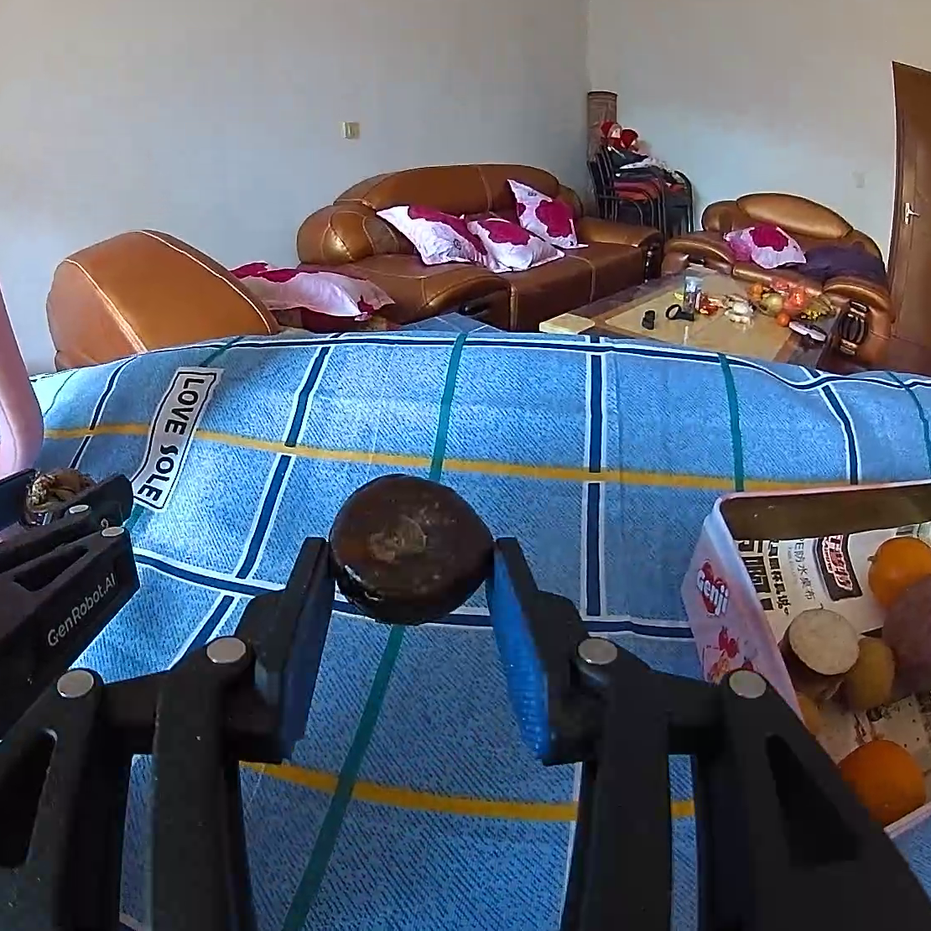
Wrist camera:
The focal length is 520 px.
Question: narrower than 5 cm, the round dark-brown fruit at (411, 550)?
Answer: yes

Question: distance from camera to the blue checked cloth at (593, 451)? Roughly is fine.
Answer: approximately 24 cm

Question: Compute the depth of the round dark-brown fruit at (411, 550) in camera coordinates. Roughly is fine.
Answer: approximately 11 cm

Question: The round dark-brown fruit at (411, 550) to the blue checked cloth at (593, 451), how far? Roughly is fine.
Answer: approximately 16 cm

